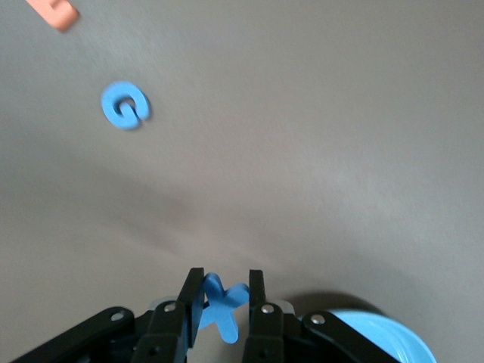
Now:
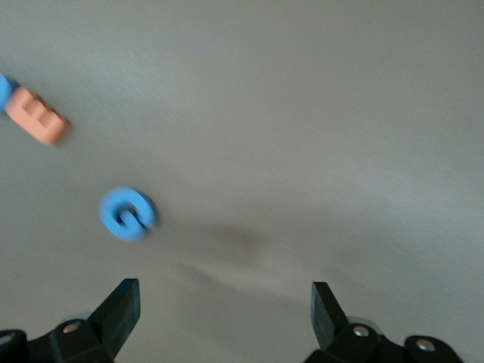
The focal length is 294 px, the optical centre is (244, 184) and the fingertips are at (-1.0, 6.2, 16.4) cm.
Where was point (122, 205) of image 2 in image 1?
[124, 98]
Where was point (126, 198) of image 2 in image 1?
[128, 93]
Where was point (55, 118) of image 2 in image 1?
[68, 6]
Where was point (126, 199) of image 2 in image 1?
[128, 93]
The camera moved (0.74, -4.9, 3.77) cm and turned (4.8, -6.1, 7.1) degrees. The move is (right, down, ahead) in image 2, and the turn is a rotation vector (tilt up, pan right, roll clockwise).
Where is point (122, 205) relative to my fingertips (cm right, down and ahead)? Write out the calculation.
Match in image 1: (124, 98)
Lens distortion: small
Corrected for the turn = (124, 98) rotated by (-4.8, 6.1, -7.1) degrees = (153, 139)
Parallax in y = 139 - 205 = -66 px
Pixels from centre = 139 - 184 = -45 px
Depth = (focal length * move down - pixels from centre * move ahead) / parallax = (294 * (-4.9) - (-45) * 3.77) / (-66) = (-1440.6 - (-169.65)) / (-66) = -1270.95 / (-66) = 19.3 cm
Right of the camera = (x - centre x) * depth / focal length = (122 - 244) * 19.3 / 294 = -8.0 cm
Down from the camera = (y - centre y) * depth / focal length = (205 - 184) * 19.3 / 294 = 1.4 cm
From the fingertips = (right, down, depth) - fingertips = (-8.0, 1.4, 19.3) - (-1.0, 6.2, 16.4) = (-7.0, -4.8, 2.9) cm
Would closing now pinch that exact spot? no
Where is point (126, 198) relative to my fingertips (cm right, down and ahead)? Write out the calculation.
Match in image 1: (128, 93)
Lens distortion: small
Corrected for the turn = (128, 93) rotated by (-4.8, 6.1, -7.1) degrees = (156, 134)
Parallax in y = 134 - 198 = -64 px
Pixels from centre = 134 - 184 = -50 px
Depth = (focal length * move down - pixels from centre * move ahead) / parallax = (294 * (-4.9) - (-50) * 3.77) / (-64) = (-1440.6 - (-188.5)) / (-64) = -1252.1 / (-64) = 19.6 cm
Right of the camera = (x - centre x) * depth / focal length = (126 - 244) * 19.6 / 294 = -7.9 cm
Down from the camera = (y - centre y) * depth / focal length = (198 - 184) * 19.6 / 294 = 0.9 cm
From the fingertips = (right, down, depth) - fingertips = (-7.9, 0.9, 19.6) - (-1.0, 6.2, 16.4) = (-6.9, -5.3, 3.2) cm
Would closing now pinch that exact spot? no
